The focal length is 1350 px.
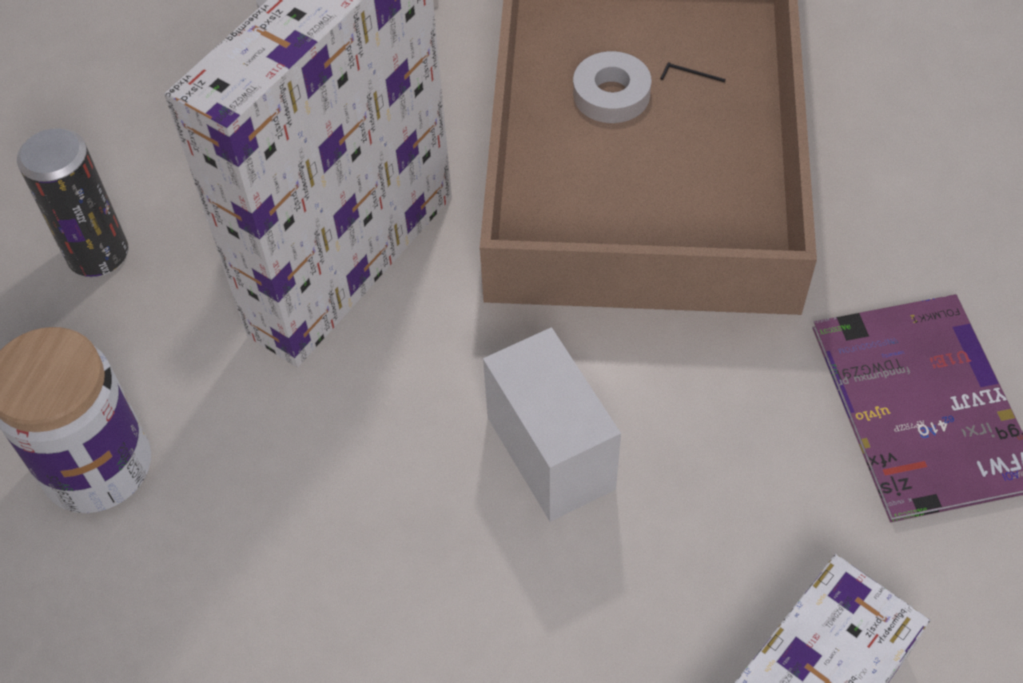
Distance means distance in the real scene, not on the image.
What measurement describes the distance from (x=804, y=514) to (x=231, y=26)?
0.71 metres

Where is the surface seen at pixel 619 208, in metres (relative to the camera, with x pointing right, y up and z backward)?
(0.093, 0.114, -1.159)

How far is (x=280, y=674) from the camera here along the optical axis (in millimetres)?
944

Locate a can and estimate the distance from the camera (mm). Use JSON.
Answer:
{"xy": [73, 201], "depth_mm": 1052}

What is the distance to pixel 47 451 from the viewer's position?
0.93 m

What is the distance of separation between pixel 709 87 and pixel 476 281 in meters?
0.30

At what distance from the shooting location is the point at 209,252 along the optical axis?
1148 millimetres

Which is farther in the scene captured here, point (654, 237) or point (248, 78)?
point (654, 237)

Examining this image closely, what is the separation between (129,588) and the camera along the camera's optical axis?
0.98 m

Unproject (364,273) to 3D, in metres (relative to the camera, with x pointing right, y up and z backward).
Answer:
(-0.120, 0.055, -1.102)

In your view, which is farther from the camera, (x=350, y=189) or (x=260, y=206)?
(x=350, y=189)

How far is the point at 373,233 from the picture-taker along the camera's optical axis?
1081mm

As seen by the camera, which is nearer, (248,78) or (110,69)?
(248,78)

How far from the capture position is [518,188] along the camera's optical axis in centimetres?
117.4

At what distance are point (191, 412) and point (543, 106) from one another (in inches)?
16.62

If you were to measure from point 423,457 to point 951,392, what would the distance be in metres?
0.41

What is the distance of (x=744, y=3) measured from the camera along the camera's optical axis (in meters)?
1.29

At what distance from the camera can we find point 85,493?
3.227 feet
